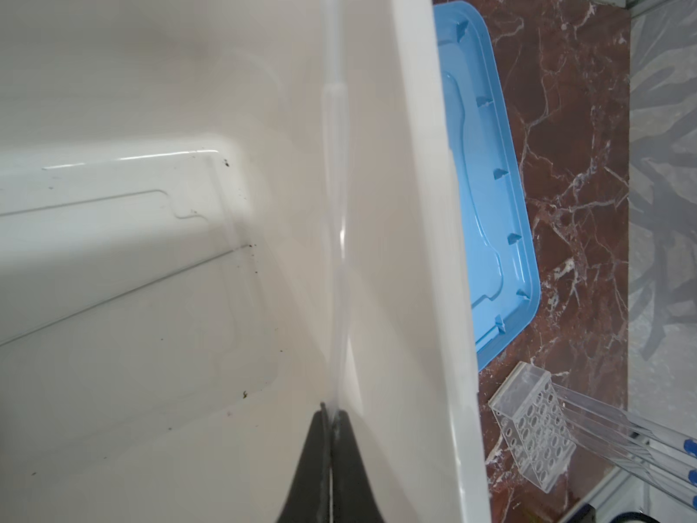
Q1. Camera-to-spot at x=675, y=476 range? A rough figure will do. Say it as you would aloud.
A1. Twenty-four inches

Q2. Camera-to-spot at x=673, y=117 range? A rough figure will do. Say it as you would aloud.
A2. Twenty inches

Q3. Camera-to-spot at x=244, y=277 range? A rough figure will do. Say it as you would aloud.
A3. Nine inches

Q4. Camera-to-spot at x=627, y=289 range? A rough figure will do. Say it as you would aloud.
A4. Twenty-one inches

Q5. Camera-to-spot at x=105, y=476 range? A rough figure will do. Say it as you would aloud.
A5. Eight inches

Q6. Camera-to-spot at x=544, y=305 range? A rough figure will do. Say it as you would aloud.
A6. Seventeen inches

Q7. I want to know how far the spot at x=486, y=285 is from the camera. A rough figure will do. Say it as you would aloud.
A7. Fourteen inches

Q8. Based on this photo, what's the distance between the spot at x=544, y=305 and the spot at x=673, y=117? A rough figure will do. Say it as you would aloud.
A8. Fifteen inches

